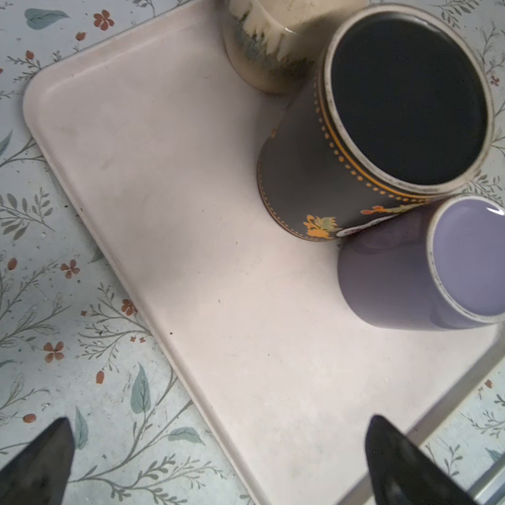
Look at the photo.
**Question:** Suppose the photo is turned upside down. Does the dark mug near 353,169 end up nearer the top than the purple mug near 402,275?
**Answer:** no

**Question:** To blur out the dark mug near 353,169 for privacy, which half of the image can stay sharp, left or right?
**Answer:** left

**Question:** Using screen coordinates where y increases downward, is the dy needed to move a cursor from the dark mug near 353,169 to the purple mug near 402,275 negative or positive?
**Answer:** positive

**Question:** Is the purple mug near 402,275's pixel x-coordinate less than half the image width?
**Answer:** no

